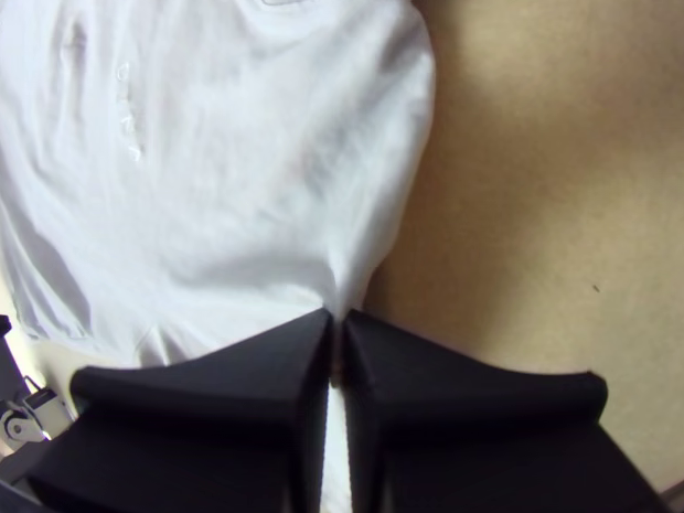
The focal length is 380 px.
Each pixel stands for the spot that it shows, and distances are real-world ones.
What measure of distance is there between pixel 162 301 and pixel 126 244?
0.133ft

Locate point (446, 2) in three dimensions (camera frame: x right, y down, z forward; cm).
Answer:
(3.5, -8.4, 10.2)

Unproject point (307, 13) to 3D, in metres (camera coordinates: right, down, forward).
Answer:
(-0.012, -0.085, 0.113)

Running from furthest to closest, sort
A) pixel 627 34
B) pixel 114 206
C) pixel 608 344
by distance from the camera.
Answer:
pixel 114 206, pixel 608 344, pixel 627 34

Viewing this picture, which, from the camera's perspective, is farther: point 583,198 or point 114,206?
point 114,206

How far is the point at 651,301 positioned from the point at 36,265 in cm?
41.9

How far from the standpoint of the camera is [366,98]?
0.374ft

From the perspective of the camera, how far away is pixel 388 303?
14.8 centimetres

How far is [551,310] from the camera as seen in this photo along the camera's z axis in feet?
0.41

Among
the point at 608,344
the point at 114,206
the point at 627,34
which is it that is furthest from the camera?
the point at 114,206

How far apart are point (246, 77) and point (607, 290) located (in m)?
0.16

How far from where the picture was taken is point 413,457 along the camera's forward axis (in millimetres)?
39

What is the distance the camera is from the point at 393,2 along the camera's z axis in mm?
100

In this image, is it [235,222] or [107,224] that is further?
[107,224]

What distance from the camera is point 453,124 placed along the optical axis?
117 millimetres

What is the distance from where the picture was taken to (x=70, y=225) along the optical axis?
22.5cm

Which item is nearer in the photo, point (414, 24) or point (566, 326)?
point (414, 24)

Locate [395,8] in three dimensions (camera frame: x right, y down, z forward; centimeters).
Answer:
(1.7, -7.7, 10.0)

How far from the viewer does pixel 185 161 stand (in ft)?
0.52

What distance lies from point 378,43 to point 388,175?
4.3 cm

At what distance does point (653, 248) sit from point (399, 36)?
4.53 inches

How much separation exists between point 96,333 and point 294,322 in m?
0.25

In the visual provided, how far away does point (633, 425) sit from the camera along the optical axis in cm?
12.3
